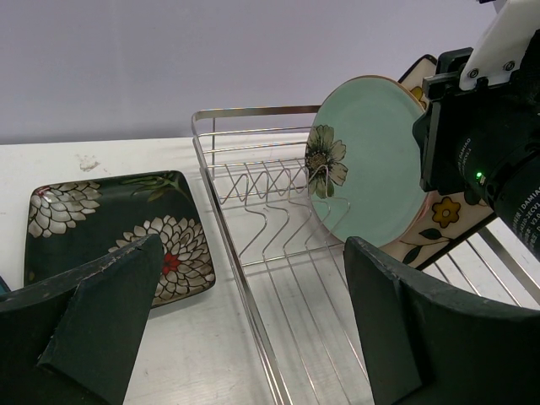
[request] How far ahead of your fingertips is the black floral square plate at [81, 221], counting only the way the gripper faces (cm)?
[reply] 16.1 cm
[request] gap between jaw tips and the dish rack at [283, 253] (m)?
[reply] 0.309 m
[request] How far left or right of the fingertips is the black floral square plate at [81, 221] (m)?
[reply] 0.223 m left
